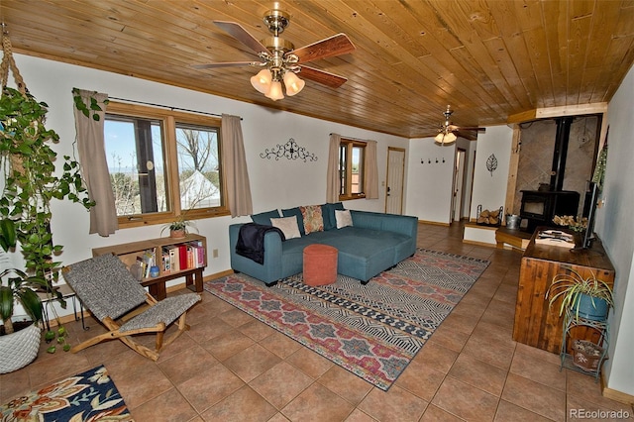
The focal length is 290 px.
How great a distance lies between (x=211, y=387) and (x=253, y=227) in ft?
6.61

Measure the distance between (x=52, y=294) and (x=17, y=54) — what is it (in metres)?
2.05

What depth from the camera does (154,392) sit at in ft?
6.45

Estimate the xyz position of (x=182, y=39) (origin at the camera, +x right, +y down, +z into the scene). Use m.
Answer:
(-1.04, -1.33, 2.22)

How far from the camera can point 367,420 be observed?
5.73ft

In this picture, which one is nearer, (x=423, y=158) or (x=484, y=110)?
(x=484, y=110)

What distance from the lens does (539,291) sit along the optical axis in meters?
2.45

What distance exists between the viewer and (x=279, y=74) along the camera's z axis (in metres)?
1.93

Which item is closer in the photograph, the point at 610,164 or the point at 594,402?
the point at 594,402

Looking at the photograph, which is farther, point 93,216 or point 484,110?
point 484,110

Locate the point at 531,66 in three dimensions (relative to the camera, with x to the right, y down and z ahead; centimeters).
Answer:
(203, -137, 271)

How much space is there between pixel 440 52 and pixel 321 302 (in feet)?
8.83

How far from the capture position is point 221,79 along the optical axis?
10.5 feet

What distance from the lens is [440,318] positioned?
2934 millimetres

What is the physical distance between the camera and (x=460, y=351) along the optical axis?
7.95 feet

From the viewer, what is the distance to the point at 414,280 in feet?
12.8

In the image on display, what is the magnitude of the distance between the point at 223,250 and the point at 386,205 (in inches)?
190

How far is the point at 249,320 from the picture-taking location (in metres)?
2.89

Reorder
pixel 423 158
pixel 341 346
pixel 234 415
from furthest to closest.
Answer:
pixel 423 158 > pixel 341 346 > pixel 234 415

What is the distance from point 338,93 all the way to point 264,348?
308cm

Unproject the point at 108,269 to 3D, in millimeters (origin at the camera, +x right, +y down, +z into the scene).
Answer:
(-1907, 539, 2619)

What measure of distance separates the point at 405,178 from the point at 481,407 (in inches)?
272

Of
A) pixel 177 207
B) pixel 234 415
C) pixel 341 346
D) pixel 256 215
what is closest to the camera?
pixel 234 415
